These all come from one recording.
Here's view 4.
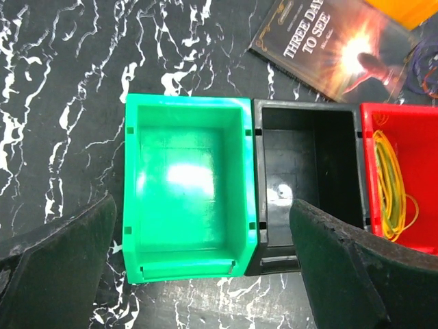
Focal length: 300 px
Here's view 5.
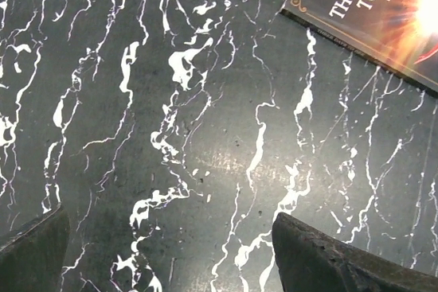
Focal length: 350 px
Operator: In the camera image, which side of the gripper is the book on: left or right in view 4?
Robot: Right
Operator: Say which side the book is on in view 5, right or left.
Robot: Right
